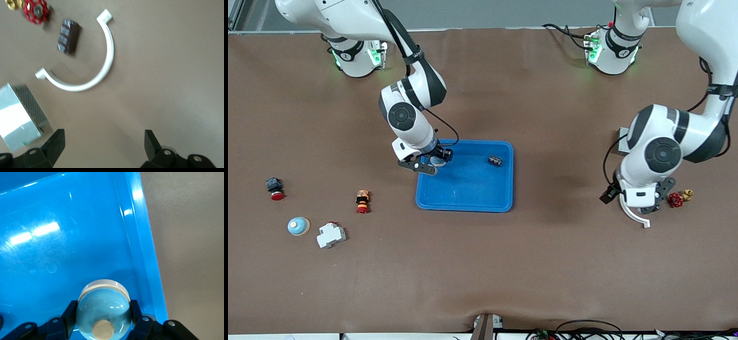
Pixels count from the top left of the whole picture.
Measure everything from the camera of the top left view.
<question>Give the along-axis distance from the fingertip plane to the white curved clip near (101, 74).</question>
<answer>10.5 cm</answer>
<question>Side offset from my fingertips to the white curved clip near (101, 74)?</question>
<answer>left by 1.2 cm</answer>
